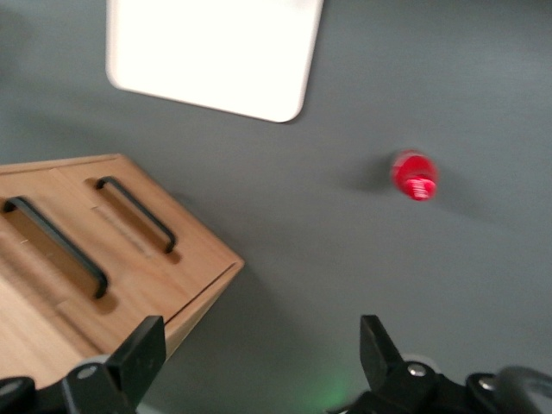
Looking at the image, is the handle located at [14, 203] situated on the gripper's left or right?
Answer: left
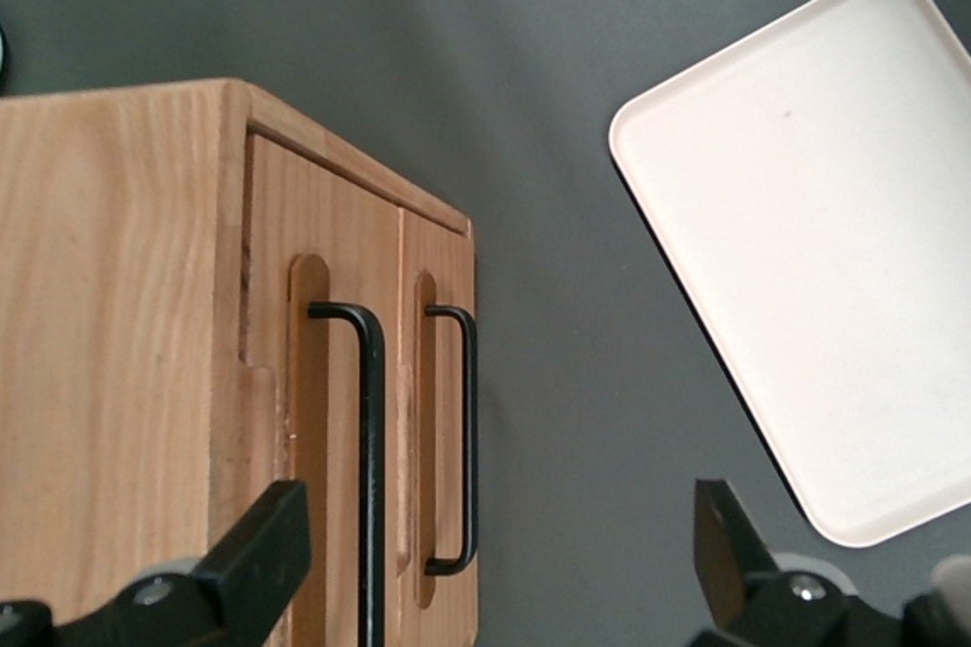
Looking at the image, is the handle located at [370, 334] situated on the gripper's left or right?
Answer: left
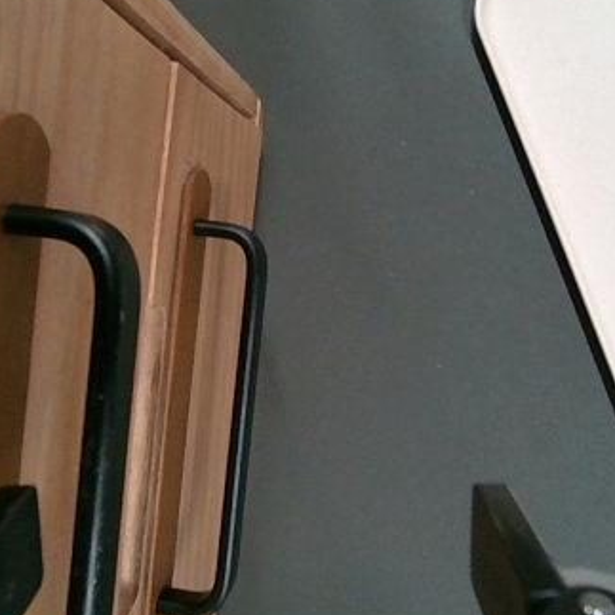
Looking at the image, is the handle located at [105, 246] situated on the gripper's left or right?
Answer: left
